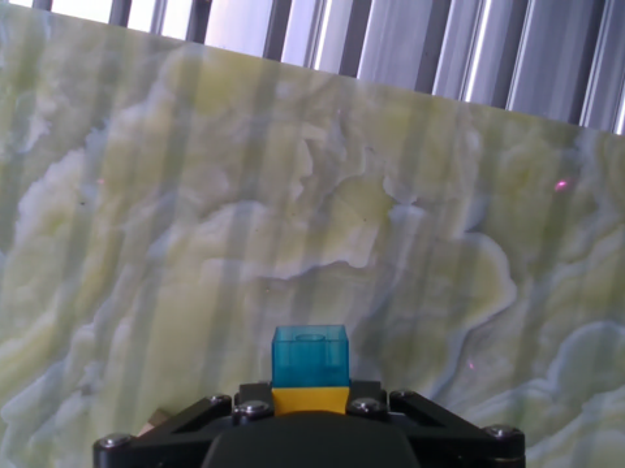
Is the camera more than 62 centimetres away from the point at (89,265)? Return a boolean.
Answer:
false
At what distance from the camera does the point at (34,311) appear?
Answer:
It's roughly 30.9 centimetres from the lens.
What's the range from the camera to the point at (111,139)?
Answer:
30.4 centimetres, roughly.
How far is the point at (111,139) from the point at (306,169)?
Answer:
Approximately 10.1 centimetres.
I want to know how far the point at (444,300) is from the camera.
Answer:
Depth: 30.6 centimetres.
What distance is the point at (306,169) from the camera at?
Answer:
The camera is 30.4 centimetres from the point at (306,169).
Given 20 centimetres, is the point at (574,211) nearer the camera than that? Return a boolean.
Answer:
false
